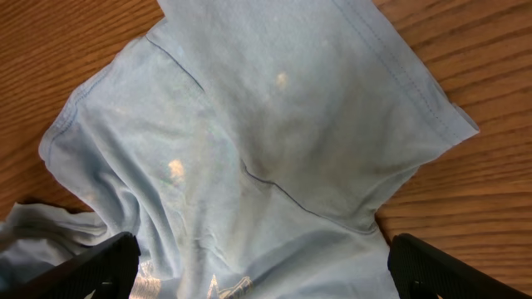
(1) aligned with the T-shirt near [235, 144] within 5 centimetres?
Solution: yes
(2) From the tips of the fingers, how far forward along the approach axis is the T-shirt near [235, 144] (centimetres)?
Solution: ~10.7 centimetres
